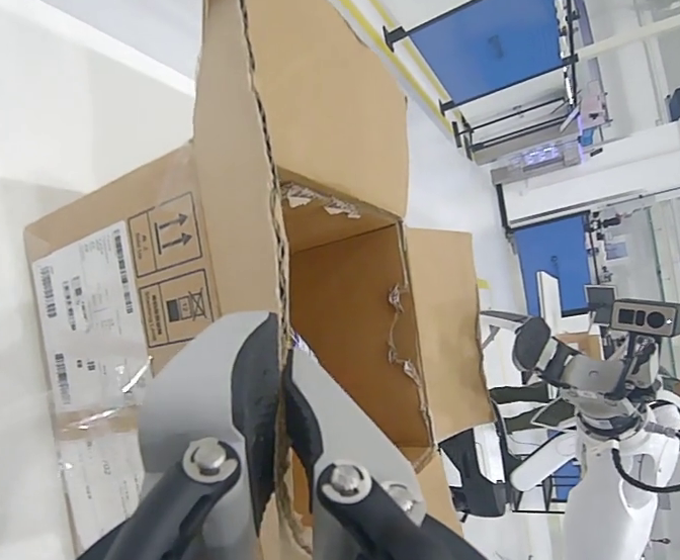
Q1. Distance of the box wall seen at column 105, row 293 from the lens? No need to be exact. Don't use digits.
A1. twenty-six centimetres

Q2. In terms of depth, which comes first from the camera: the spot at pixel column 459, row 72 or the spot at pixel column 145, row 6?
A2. the spot at pixel column 145, row 6

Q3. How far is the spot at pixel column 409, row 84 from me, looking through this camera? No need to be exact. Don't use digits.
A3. three hundred ninety-four centimetres

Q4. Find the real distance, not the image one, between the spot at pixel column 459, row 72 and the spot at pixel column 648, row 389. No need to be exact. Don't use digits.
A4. four hundred fifteen centimetres

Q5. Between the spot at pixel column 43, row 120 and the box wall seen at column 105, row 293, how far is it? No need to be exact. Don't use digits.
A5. sixteen centimetres

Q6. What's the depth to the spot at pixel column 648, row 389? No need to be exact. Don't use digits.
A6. fifty centimetres

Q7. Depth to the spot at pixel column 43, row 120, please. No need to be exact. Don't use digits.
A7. thirty-four centimetres

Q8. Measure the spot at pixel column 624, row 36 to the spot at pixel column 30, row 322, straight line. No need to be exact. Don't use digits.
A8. seven hundred fifty-four centimetres

